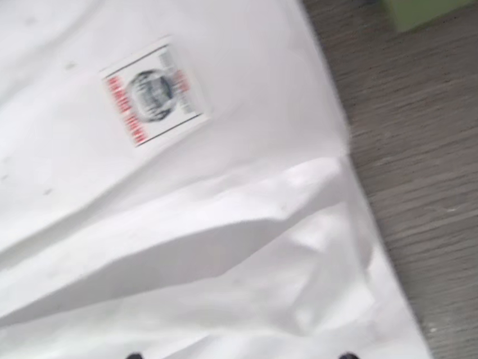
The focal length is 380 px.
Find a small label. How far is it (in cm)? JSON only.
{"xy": [154, 92], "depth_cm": 18.1}
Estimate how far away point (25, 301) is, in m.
0.199
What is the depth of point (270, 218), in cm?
17.9
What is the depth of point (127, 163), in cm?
18.5
